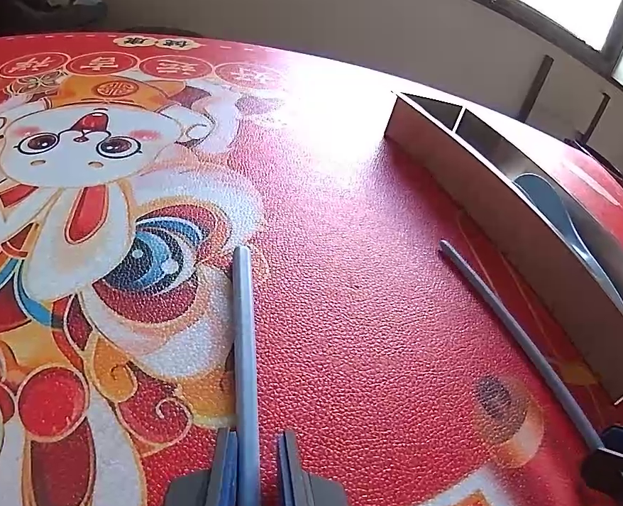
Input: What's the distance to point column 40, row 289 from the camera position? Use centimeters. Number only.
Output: 14.7
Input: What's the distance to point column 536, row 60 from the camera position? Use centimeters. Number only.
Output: 125.9
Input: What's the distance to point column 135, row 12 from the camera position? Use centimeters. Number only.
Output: 100.8
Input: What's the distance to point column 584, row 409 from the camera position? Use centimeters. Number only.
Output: 18.2
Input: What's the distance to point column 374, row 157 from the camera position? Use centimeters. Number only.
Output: 31.7
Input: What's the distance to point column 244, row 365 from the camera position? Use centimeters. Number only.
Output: 14.3
